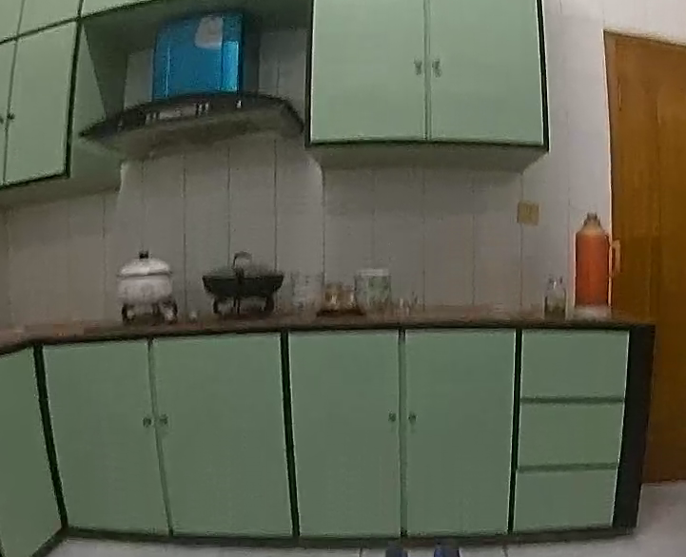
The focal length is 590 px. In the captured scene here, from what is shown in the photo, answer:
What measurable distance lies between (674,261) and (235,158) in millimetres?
1881

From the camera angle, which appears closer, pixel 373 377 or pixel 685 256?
pixel 373 377

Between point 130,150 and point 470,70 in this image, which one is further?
point 130,150

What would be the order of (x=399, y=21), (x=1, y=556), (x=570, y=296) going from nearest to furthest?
(x=1, y=556) → (x=399, y=21) → (x=570, y=296)

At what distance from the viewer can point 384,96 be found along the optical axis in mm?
1865

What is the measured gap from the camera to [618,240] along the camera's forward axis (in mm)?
2228

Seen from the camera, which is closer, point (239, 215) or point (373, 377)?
point (373, 377)

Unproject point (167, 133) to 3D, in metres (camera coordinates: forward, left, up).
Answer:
(2.083, 0.655, 0.561)

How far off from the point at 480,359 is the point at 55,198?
1912 millimetres

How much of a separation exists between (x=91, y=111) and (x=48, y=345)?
93.1 cm

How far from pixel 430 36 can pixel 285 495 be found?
5.277 ft

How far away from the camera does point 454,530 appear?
1778mm

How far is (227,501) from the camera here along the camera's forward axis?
1.86m

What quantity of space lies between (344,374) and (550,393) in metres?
0.65

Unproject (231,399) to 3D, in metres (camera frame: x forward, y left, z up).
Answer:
(1.843, 0.365, -0.381)

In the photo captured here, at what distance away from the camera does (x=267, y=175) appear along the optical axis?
2358 millimetres

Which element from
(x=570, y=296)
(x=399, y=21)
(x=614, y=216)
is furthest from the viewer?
(x=614, y=216)

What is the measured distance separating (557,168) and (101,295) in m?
1.99

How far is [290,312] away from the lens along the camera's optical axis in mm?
1977

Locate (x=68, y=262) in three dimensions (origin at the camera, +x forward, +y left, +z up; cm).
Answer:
(244.8, 123.8, 12.3)

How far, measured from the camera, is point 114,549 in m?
1.83

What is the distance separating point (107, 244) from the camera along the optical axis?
7.972 feet

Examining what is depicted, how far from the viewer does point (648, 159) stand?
220.3cm
